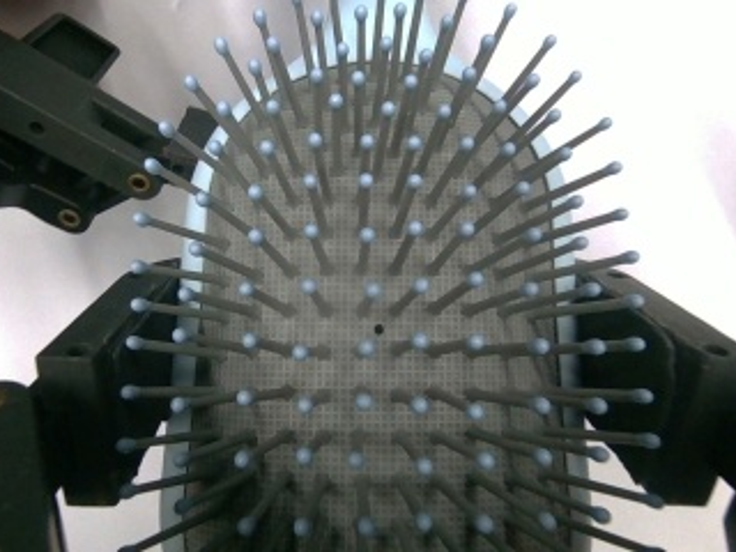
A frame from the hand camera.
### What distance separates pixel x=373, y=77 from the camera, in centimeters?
8.9 cm

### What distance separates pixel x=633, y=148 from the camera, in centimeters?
16.4 cm

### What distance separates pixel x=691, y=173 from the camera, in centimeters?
16.3 cm

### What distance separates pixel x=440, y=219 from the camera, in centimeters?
8.4 cm

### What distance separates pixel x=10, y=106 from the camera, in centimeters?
9.5 cm

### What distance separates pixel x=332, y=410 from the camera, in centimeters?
7.9 cm

